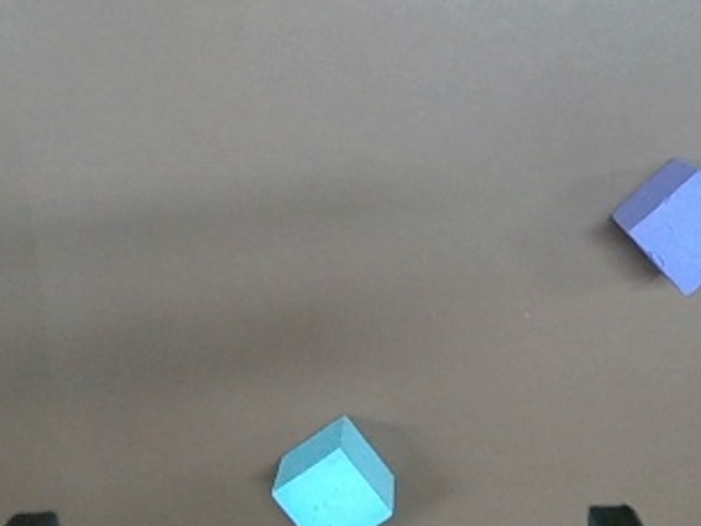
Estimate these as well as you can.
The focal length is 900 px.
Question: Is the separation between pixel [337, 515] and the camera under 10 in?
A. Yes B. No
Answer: B. No

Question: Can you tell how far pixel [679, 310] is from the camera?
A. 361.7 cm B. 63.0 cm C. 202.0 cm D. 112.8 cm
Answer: B. 63.0 cm

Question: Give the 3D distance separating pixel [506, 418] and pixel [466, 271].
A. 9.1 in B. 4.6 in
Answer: B. 4.6 in

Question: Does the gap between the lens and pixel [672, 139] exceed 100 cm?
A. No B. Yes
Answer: A. No

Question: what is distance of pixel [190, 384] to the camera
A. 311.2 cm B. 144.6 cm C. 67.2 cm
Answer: C. 67.2 cm

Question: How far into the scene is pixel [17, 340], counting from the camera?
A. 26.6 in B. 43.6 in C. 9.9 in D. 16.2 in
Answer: A. 26.6 in

